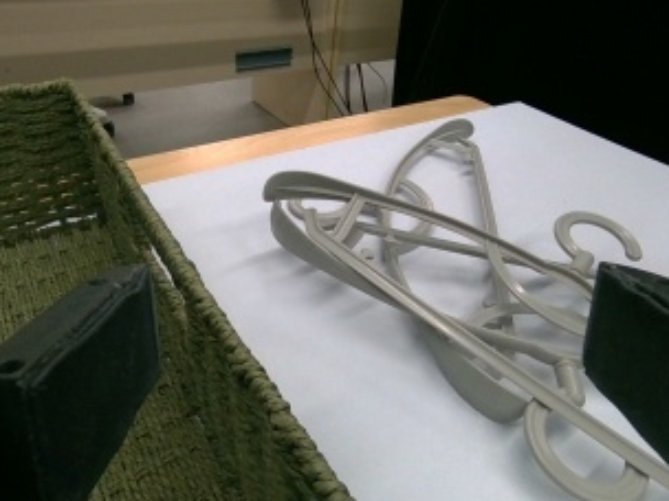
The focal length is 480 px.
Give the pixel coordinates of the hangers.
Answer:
(428, 277)

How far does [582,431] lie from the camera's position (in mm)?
258

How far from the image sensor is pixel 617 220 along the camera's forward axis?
18.81 inches

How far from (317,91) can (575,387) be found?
1.702 metres

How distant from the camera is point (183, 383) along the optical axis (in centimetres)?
26.6

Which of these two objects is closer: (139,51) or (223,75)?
(139,51)

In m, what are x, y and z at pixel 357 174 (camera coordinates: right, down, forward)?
(0.024, -0.079, 0.500)

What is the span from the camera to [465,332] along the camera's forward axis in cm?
30.1

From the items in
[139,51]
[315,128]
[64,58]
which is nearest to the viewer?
[315,128]

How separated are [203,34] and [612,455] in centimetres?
149.9

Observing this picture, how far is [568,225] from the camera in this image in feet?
1.342

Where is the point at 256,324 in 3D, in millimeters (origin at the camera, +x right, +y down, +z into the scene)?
(-53, 50, 321)

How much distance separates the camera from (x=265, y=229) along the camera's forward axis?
40.7cm

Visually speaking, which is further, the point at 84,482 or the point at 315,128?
the point at 315,128

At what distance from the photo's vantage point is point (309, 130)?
618mm

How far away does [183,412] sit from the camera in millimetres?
255

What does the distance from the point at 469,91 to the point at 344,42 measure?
578 mm

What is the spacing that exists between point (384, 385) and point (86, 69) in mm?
1348
